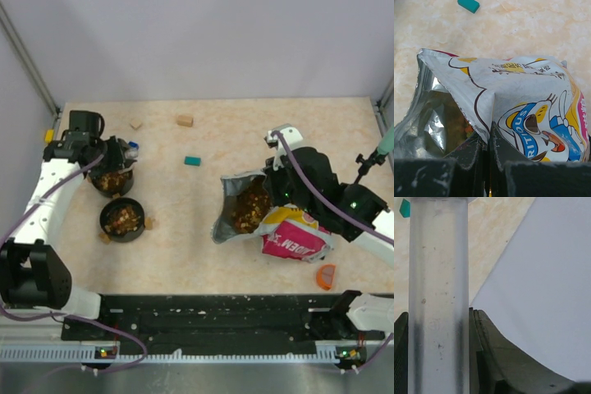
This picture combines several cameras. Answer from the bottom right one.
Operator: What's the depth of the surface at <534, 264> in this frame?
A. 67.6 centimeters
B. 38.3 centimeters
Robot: A
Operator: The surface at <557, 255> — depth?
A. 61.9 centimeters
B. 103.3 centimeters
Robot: A
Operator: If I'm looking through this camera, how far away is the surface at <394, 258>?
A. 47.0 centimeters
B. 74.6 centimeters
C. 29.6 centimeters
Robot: A
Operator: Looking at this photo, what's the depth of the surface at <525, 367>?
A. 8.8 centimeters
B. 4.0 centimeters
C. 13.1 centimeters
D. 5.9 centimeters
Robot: A
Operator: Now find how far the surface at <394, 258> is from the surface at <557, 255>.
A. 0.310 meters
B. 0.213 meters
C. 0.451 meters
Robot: A
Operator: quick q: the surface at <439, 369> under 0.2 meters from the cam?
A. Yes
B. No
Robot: A
